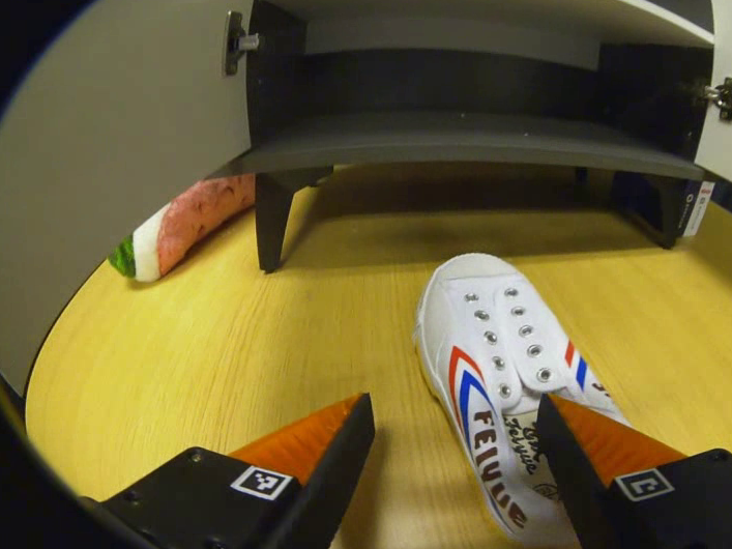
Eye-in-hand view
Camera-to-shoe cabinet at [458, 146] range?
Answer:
About 21.8 cm.
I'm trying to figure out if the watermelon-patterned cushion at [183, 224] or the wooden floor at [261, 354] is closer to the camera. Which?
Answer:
It looks like the wooden floor is nearer.
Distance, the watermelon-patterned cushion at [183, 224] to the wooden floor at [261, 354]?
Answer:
Straight line: 20.8 cm.
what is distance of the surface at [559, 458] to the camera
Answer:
9.5 cm or so.
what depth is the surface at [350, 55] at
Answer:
Approximately 37.4 cm.
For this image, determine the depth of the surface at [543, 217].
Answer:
Its depth is about 35.1 cm.
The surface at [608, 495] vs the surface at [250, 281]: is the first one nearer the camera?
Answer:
Yes.
